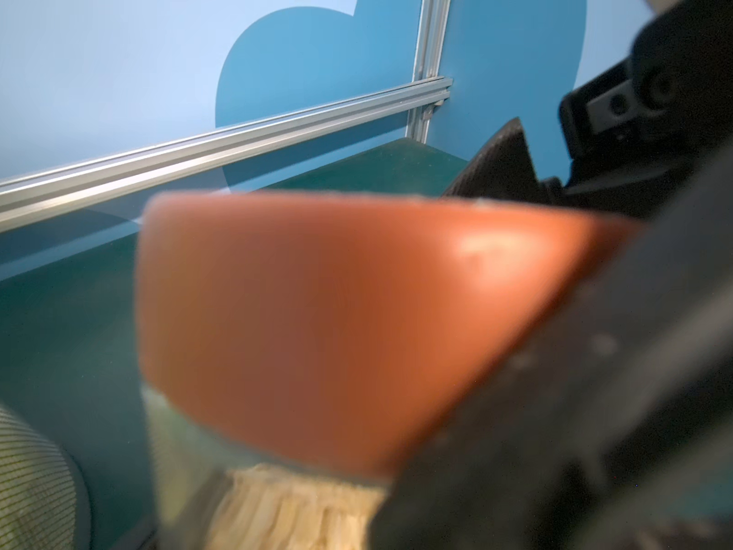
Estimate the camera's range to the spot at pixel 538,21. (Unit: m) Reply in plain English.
About 0.469 m.
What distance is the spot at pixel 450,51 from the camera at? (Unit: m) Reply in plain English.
About 0.562 m.
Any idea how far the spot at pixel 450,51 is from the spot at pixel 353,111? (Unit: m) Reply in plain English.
About 0.214 m, straight-line.
